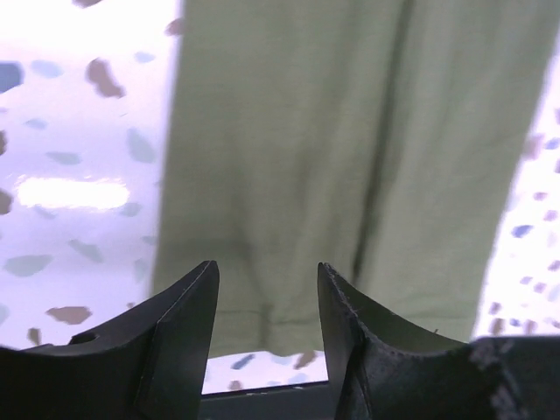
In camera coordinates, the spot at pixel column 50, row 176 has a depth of 168 mm.
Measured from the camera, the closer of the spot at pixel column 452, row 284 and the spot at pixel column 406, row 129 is the spot at pixel column 406, row 129.
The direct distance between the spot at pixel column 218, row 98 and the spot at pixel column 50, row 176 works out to 93 mm.
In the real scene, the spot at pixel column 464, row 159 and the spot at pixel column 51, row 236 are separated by 259 mm, point to point.
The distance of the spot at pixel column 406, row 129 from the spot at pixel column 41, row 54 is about 200 mm.
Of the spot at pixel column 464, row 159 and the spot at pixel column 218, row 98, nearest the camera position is the spot at pixel column 218, row 98.
